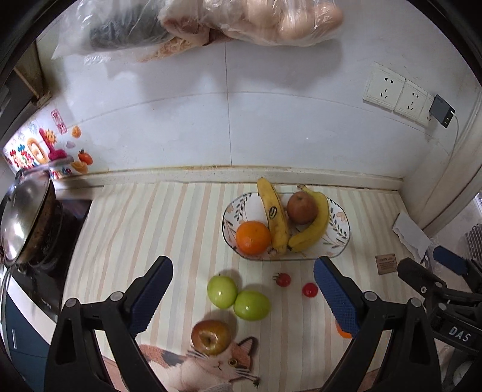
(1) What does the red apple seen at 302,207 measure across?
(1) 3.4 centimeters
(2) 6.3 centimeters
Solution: (2) 6.3 centimeters
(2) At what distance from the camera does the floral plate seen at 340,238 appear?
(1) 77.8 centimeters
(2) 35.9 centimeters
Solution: (2) 35.9 centimeters
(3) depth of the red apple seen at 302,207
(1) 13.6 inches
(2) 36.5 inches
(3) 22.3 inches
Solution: (1) 13.6 inches
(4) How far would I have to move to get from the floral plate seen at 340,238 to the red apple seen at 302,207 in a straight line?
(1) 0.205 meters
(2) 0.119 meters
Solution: (2) 0.119 meters
